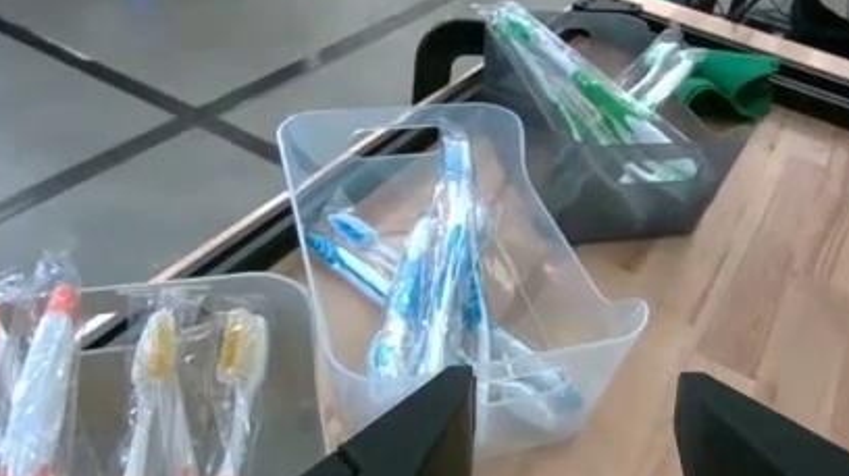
1. Determine how far the end effector tips are from the toothbrush located at 244,360. I need it in cm.
18.5 cm
